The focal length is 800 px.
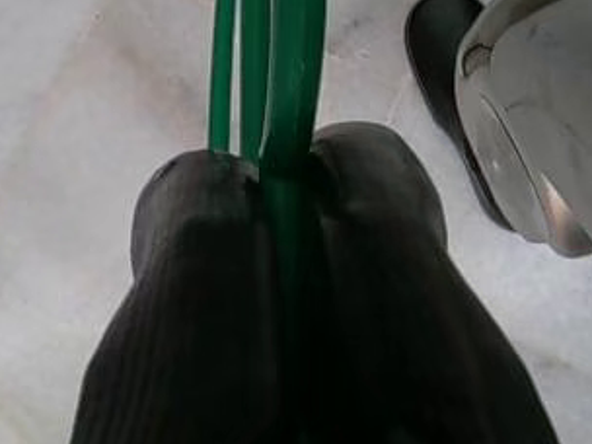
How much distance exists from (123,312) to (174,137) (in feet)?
1.92

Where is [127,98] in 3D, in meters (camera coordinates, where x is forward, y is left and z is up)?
(0.638, 0.138, 0.101)

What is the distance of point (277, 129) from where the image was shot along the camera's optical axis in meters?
0.09

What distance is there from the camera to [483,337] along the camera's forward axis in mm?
69

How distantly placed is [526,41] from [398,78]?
33.9cm

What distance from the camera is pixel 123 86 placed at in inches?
25.01

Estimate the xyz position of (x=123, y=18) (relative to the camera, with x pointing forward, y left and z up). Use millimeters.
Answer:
(621, 139, 164)

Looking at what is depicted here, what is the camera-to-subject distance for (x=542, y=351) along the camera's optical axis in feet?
2.20

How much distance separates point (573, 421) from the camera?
27.12 inches

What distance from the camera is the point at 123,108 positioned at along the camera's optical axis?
25.19 inches

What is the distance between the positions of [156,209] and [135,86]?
1.888 ft

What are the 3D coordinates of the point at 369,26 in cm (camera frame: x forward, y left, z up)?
(60.8, -5.7, 15.1)

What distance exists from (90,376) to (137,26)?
0.59m

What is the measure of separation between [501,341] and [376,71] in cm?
56.3

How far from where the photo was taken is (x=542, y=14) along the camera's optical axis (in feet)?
0.95

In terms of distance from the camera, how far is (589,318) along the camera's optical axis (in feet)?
2.15

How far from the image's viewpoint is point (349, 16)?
1.990 feet
